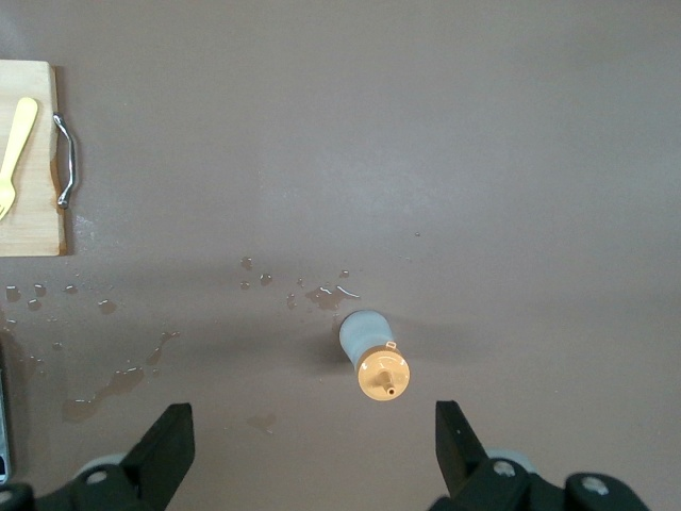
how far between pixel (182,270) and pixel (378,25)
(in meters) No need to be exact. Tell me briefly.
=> The vector from pixel (182,270) to pixel (378,25) has a length of 0.42 m.
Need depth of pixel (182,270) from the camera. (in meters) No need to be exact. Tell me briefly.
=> The camera sees pixel (182,270) at a depth of 0.55 m.
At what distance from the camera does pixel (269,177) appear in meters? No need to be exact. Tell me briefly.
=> The depth of pixel (269,177) is 0.55 m.
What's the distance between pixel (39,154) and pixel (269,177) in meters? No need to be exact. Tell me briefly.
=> The 3D distance between pixel (39,154) and pixel (269,177) comes to 0.28 m.
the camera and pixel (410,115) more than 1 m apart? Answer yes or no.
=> No.
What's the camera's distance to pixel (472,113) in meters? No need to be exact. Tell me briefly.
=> The distance between the lens and pixel (472,113) is 0.56 m.
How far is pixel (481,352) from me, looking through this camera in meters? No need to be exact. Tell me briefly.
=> The range from the camera to pixel (481,352) is 0.59 m.
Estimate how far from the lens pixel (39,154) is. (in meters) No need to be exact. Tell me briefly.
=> The range from the camera to pixel (39,154) is 0.51 m.
